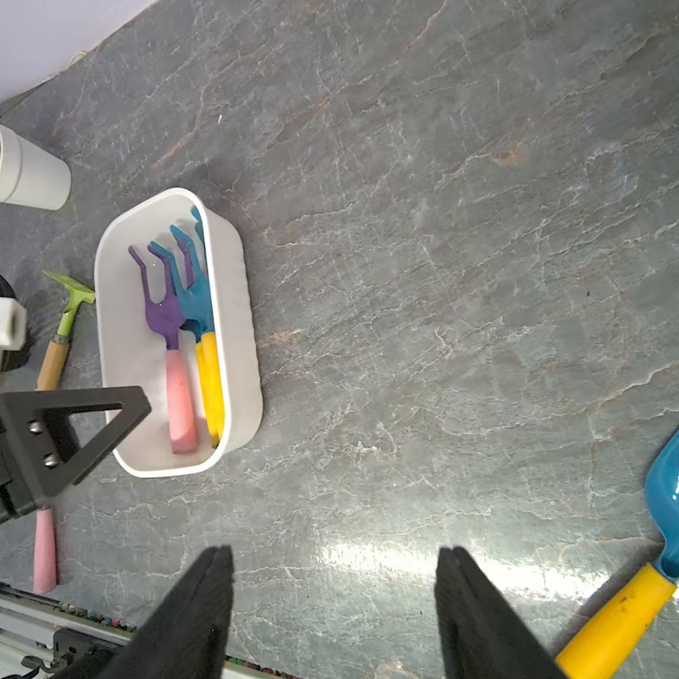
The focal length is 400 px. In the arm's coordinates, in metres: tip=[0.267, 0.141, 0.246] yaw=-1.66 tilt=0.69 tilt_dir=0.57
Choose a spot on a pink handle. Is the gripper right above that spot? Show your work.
Pink handle: at (182, 421)
Where the gripper would land: (470, 438)
Error right in the image ≈ -0.274 m
Error up in the image ≈ 0.000 m
Image right, in the arm's axes = (cos(yaw), sin(yaw)) = (cos(-1.66), sin(-1.66)) = (-0.089, -0.996)
Image up, in the arm's axes = (-sin(yaw), cos(yaw)) = (0.996, -0.089)
Move = error right * image right + error up * image up = -0.274 * (-0.089, -0.996) + 0.000 * (0.996, -0.089) = (0.024, 0.273) m
New position = tip + move = (0.267, 0.141) + (0.024, 0.273) = (0.291, 0.414) m
Length of the move = sqrt(0.024^2 + 0.273^2) = 0.274 m
Lined up (within 0.02 m)? 0.274 >= 0.02, so no
